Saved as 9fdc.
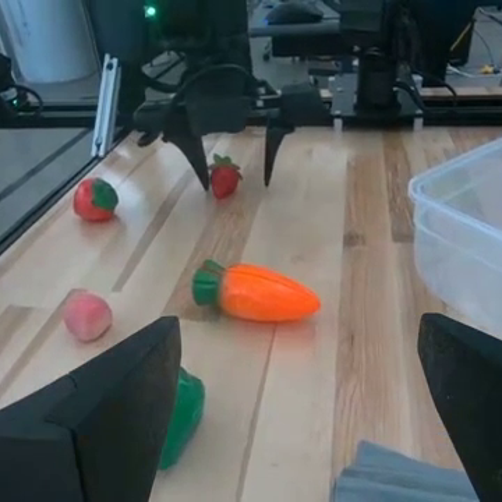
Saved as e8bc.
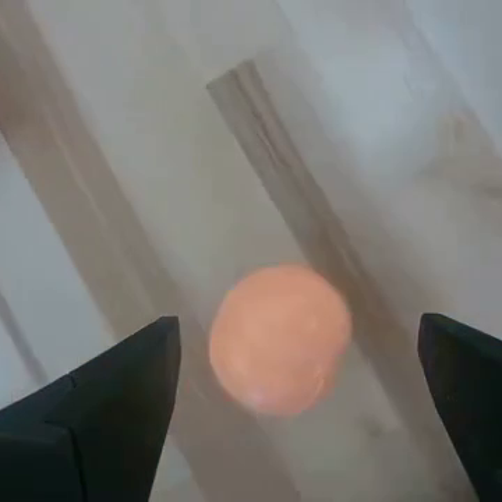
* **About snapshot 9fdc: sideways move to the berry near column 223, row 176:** 5 cm to the left
